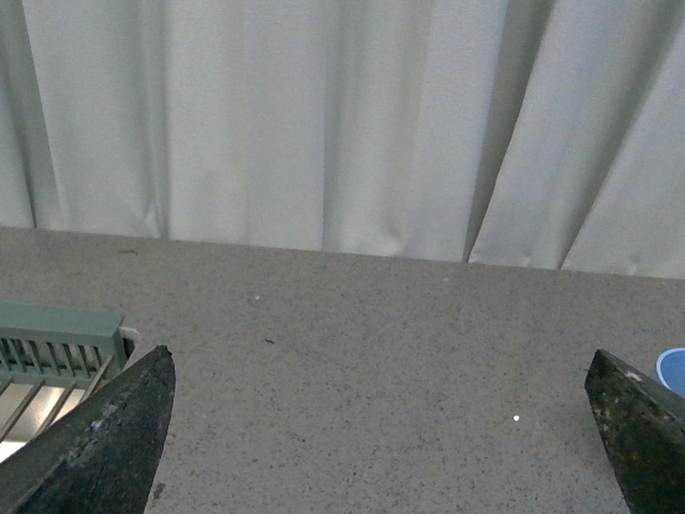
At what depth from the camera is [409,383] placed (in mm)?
467

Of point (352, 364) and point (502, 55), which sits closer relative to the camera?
point (352, 364)

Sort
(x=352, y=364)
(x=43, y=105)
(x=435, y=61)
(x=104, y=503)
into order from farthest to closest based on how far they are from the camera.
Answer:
(x=43, y=105) > (x=435, y=61) > (x=352, y=364) > (x=104, y=503)

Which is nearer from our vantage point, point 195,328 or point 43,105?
point 195,328

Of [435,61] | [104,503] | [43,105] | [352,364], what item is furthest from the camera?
[43,105]

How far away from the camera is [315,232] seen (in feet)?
2.126

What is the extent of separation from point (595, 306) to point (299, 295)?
1.166ft

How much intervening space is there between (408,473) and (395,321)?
0.189 meters

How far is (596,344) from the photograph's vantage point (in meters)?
0.537

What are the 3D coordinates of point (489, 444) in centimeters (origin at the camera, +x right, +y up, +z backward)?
(12.5, -15.8, -41.5)

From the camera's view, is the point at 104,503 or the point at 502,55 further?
the point at 502,55

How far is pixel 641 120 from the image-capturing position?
1.780ft

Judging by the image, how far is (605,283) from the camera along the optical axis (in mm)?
643

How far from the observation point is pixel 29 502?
0.191 ft

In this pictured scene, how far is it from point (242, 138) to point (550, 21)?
35.1 cm

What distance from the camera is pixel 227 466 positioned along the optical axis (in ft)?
1.235

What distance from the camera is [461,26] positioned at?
0.507 meters

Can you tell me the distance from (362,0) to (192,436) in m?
0.450

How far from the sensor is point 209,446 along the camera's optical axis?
15.37 inches

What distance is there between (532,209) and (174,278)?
44.2cm

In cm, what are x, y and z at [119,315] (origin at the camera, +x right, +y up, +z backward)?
(-21.5, -5.6, -46.9)

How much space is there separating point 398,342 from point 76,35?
0.481 meters

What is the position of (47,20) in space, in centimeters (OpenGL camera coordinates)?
(-31.4, 25.2, -52.4)
